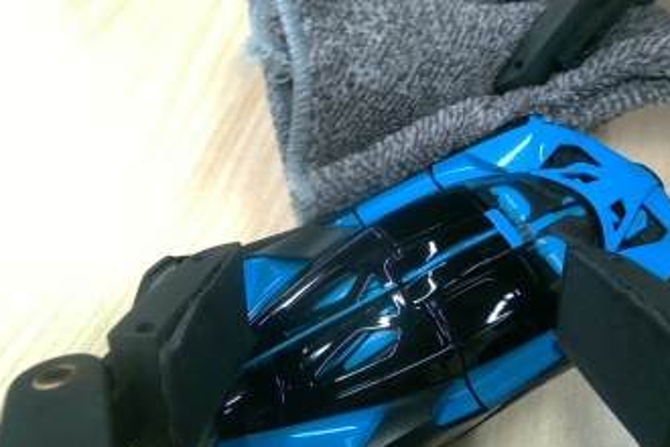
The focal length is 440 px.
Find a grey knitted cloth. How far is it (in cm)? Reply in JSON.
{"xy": [382, 66], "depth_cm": 12.5}
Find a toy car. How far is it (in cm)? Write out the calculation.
Location: (403, 291)
Opposite edges: (382, 193), (485, 419)
Span in pixels = √((485 - 382)² + (419 - 193)²) = 248 px
Real span ≈ 5.6 cm
Depth = focal length × real span / span in pixels = 440 × 5.6 / 248 = 9.9 cm
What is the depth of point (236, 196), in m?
0.158
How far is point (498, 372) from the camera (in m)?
0.089
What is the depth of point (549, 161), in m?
0.120
